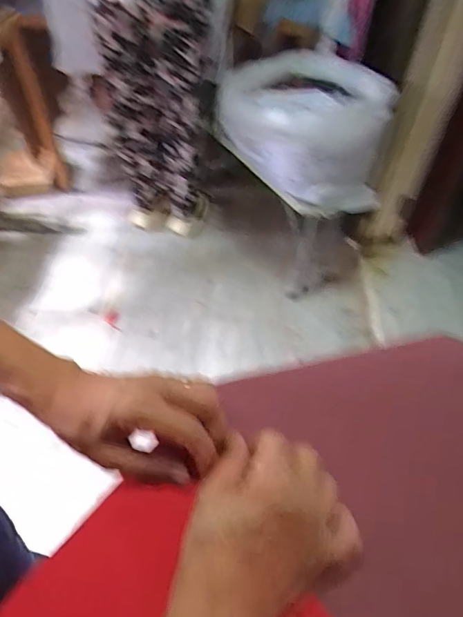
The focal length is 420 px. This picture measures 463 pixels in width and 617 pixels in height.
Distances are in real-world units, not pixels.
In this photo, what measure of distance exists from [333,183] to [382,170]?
383 millimetres

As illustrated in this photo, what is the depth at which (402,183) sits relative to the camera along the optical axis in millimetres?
1546

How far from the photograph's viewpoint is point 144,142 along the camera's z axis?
1.49m

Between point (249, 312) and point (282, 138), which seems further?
point (249, 312)

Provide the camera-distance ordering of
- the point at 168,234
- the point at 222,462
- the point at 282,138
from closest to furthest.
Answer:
the point at 222,462, the point at 282,138, the point at 168,234

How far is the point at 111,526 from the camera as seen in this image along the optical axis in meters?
0.30

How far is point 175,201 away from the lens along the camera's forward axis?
5.503 feet

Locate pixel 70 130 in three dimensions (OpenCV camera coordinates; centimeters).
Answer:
(-85.8, -95.3, 222.8)

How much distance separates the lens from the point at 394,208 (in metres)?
1.58

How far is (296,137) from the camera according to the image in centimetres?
116.3

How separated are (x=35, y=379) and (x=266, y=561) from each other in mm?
202

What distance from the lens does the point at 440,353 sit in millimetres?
399

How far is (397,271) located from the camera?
160.2cm

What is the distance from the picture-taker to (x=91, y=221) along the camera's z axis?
186.0cm

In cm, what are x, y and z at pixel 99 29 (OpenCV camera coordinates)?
(-37.8, -79.8, 119.2)

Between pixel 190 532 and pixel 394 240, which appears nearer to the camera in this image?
pixel 190 532

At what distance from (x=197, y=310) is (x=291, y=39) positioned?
992mm

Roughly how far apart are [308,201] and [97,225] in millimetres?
1007

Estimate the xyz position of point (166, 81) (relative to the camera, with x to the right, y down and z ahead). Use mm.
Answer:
(-200, -702, 1291)

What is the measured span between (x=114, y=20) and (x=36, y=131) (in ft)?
2.56

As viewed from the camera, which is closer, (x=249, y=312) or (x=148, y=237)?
(x=249, y=312)

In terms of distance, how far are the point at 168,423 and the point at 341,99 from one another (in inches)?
54.82

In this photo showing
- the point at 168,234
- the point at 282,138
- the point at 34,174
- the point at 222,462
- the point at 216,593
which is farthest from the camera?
the point at 34,174
